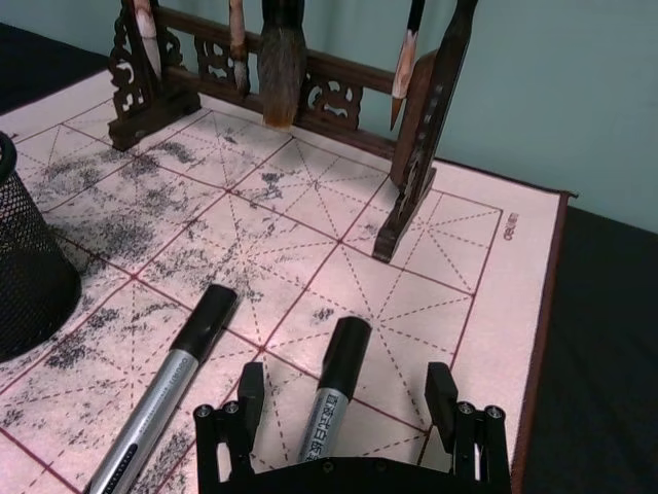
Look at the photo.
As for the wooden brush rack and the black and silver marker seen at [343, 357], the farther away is the wooden brush rack.
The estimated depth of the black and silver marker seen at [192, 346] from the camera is 21 centimetres.
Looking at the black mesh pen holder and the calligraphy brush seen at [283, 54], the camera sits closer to the black mesh pen holder.
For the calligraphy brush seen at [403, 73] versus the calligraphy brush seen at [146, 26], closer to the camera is the calligraphy brush seen at [403, 73].
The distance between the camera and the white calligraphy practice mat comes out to 30 centimetres.
